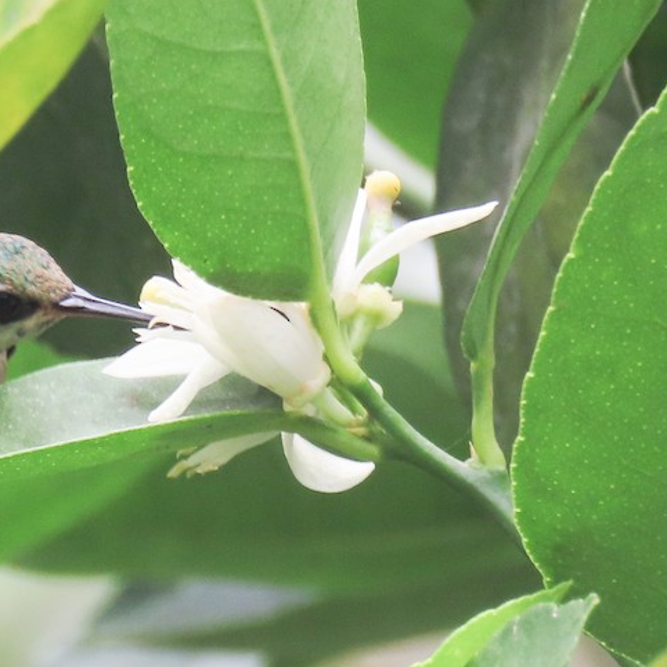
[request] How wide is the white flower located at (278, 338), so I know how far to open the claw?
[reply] Edge to edge, the white flower located at (278, 338) spans 0.039 meters.
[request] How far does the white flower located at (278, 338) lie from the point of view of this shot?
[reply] The estimated depth of the white flower located at (278, 338) from the camera is 0.372 meters.
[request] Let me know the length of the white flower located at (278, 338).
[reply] The length of the white flower located at (278, 338) is about 0.055 meters.
